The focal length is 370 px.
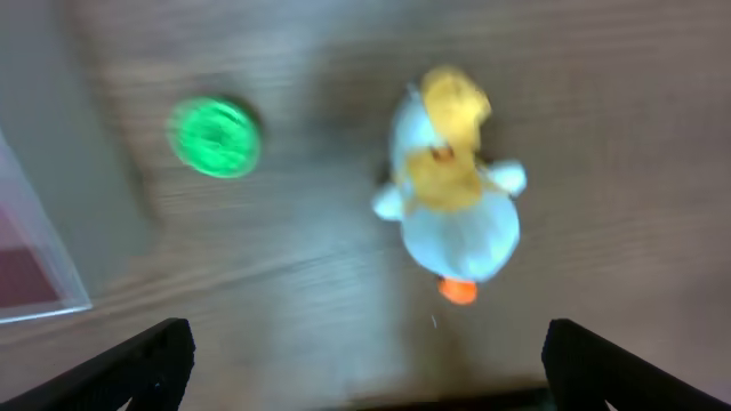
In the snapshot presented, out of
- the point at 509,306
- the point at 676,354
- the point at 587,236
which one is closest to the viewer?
the point at 587,236

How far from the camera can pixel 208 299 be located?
1.060 ft

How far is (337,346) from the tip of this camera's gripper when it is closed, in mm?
280

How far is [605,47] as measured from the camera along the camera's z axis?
0.245 m

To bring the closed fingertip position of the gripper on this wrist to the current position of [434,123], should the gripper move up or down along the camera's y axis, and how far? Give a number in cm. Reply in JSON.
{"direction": "up", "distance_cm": 8.3}

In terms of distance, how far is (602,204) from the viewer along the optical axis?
0.298 meters

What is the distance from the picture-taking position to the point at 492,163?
0.279m

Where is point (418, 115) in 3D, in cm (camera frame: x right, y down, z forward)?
(3.5, -5.4, 22.9)

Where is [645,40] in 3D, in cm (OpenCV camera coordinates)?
(18.9, -10.9, 24.4)

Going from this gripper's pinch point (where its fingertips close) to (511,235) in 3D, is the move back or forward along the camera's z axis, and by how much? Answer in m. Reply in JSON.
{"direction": "forward", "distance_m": 0.128}

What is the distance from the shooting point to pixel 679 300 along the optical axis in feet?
1.140

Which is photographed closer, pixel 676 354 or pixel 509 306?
pixel 509 306

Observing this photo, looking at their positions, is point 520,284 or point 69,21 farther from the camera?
point 520,284

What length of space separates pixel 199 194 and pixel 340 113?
124mm

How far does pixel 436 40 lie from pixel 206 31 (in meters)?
0.147

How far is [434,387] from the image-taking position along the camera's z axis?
38.1 cm

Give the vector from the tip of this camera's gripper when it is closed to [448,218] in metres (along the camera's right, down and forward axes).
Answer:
(0.052, -0.026, 0.130)

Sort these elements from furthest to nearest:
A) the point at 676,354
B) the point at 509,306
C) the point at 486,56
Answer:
1. the point at 676,354
2. the point at 509,306
3. the point at 486,56

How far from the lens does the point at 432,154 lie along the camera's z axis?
0.228 meters

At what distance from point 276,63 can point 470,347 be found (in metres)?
0.309

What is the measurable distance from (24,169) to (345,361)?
12.04 inches

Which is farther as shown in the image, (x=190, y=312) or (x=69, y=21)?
(x=190, y=312)

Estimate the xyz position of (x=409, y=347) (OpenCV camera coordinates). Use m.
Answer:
(0.046, 0.140, 0.359)

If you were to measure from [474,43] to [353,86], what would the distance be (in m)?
0.084

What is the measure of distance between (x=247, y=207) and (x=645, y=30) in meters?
0.303

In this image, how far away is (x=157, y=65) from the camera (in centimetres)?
23.8

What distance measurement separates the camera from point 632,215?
304 millimetres
